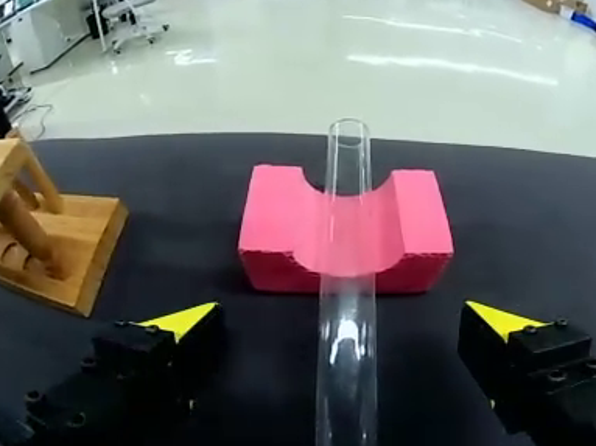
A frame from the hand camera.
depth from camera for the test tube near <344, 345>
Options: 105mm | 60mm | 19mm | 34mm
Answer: 105mm
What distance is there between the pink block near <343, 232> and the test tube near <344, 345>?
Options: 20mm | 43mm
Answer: 43mm
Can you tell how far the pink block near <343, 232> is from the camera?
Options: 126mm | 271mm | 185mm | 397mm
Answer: 126mm
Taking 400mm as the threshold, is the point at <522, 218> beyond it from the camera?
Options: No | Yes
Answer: No
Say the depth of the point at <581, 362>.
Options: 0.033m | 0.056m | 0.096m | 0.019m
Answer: 0.056m
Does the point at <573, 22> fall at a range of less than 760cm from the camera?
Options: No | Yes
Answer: Yes
